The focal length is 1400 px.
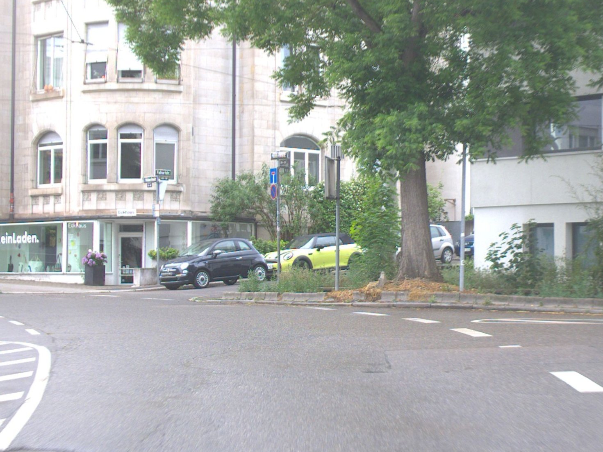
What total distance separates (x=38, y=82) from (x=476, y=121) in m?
30.7

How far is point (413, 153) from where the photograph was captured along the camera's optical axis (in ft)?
86.6

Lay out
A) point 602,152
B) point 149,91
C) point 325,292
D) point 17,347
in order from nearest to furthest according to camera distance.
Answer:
point 17,347 < point 325,292 < point 602,152 < point 149,91

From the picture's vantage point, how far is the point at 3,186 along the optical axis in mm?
53484

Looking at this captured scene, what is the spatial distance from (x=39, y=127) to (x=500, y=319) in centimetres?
3517

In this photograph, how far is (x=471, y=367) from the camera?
46.6 ft

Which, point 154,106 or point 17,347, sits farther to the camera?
point 154,106

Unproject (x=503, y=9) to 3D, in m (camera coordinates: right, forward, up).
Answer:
(3.52, 24.41, 3.75)

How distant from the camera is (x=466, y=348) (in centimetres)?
1646

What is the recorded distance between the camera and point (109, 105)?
50.2 m

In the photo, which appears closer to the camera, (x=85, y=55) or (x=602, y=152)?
(x=602, y=152)

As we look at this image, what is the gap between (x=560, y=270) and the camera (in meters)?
32.4

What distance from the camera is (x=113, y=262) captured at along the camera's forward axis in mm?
48603

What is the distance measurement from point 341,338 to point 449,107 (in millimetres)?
9938

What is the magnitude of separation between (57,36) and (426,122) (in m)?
30.0

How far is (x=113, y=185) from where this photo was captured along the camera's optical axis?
50041 millimetres

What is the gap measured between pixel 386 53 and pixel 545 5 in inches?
126

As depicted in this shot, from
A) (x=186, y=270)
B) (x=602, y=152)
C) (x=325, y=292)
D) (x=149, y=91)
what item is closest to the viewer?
(x=325, y=292)

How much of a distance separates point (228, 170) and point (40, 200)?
7.43m

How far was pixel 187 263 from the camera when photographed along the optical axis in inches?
1674

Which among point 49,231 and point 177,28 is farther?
point 49,231

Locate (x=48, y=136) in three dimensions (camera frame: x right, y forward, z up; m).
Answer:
(-9.59, 53.35, 3.37)

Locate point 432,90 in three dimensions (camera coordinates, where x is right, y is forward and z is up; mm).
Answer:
(2581, 27663, 2663)
